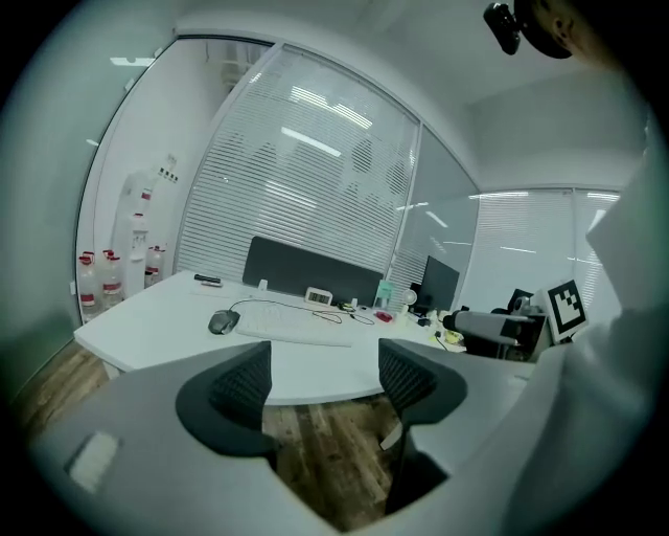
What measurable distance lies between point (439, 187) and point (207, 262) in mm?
1807

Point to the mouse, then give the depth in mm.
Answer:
[223,321], 350 mm

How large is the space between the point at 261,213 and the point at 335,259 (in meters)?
0.450

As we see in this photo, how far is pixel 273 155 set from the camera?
2.297 ft

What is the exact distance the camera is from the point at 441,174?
1.174 metres

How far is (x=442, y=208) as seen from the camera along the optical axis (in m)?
1.226

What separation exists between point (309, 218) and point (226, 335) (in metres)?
0.677

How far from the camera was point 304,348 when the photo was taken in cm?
41.4

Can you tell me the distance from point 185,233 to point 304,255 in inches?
24.11

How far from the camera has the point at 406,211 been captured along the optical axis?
1.028 m

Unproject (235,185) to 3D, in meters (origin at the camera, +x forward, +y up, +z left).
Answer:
(0.658, 0.392, 0.472)

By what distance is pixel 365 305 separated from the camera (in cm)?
98.4

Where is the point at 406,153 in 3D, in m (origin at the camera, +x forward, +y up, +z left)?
(1.023, 0.885, -0.587)

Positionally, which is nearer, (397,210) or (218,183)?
(218,183)

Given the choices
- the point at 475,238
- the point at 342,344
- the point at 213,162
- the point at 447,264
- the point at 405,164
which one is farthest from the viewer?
the point at 475,238

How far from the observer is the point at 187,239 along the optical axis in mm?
602

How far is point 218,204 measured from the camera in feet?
2.105

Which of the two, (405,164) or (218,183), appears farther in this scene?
(405,164)
